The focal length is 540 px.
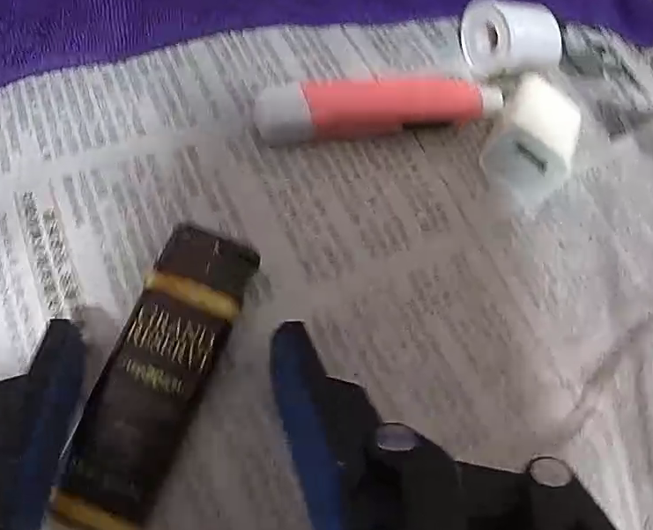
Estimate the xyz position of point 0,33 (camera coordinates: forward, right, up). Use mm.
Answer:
(120, -89, 65)

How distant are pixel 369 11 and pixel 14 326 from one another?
0.517 ft

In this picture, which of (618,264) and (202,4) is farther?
(618,264)

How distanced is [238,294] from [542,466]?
3.06 inches

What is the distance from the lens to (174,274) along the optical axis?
0.122 metres

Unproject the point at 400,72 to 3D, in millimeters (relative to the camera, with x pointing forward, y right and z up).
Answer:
(185, 29, 67)

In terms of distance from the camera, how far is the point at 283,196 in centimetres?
15.1

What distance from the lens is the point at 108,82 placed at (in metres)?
0.148

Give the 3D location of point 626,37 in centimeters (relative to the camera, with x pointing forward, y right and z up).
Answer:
(24.8, 17.5, 11.3)

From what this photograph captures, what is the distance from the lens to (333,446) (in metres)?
0.083

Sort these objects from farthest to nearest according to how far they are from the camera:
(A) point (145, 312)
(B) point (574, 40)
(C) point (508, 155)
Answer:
1. (B) point (574, 40)
2. (C) point (508, 155)
3. (A) point (145, 312)

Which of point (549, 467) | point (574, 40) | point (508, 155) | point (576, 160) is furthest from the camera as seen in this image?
point (574, 40)

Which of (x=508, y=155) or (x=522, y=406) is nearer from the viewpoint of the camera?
(x=522, y=406)

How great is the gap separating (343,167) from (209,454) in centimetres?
9.0

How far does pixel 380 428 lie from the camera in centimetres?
8.7

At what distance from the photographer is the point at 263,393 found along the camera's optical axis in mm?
126

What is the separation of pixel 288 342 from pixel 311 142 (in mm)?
72

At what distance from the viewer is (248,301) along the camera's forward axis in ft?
0.444

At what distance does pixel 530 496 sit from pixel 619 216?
0.493ft

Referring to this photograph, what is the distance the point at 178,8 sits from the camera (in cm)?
14.5

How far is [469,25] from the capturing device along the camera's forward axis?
19.0 cm

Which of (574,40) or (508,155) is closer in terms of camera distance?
(508,155)
